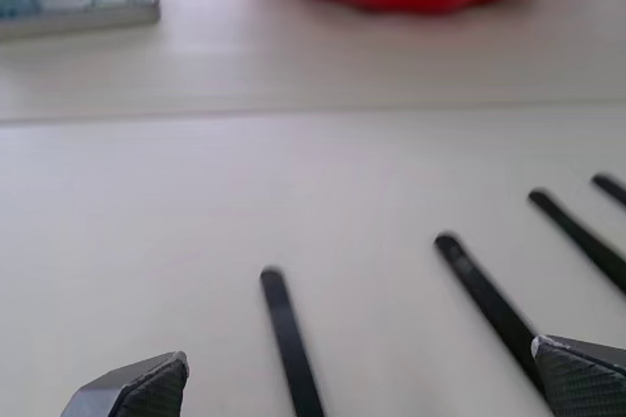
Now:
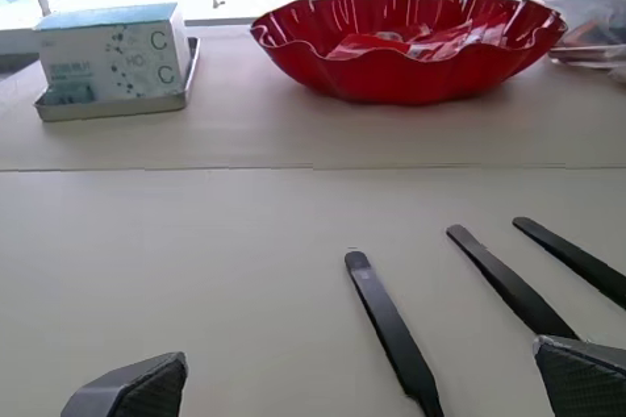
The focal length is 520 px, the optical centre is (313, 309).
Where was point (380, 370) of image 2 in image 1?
[523, 390]
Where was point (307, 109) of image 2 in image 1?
[308, 19]
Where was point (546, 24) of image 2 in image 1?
out of view
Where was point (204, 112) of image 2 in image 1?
[181, 24]
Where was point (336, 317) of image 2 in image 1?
[452, 324]
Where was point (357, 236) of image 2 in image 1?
[435, 208]
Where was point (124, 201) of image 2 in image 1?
[137, 170]
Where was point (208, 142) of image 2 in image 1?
[207, 73]
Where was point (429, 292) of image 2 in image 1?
[539, 282]
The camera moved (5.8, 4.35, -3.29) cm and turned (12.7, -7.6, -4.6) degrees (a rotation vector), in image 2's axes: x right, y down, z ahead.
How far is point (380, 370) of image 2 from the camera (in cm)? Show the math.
Match in image 1: (523, 390)
Lens distortion: small
Without the rotation = (523, 390) rotated by (-12.7, 7.6, 4.6) degrees = (613, 547)
Parallax in x = 613 - 380 = 233 px
Pixels from centre = 613 - 313 = 300 px
Depth = (focal length · move right - pixels from centre · move ahead) / parallax = (520 · 5.8 - 300 · (-3.29)) / 233 = (3016 - (-987)) / 233 = 4003 / 233 = 17.2 cm
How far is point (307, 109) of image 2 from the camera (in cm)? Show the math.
Match in image 1: (308, 19)
Lens distortion: small
Without the rotation = (308, 19) rotated by (-12.7, 7.6, 4.6) degrees = (392, 157)
Parallax in x = 392 - 307 = 85 px
Pixels from centre = 392 - 313 = 79 px
Depth = (focal length · move right - pixels from centre · move ahead) / parallax = (520 · 5.8 - 79 · (-3.29)) / 85 = (3016 - (-259.91)) / 85 = 3275.91 / 85 = 38.5 cm
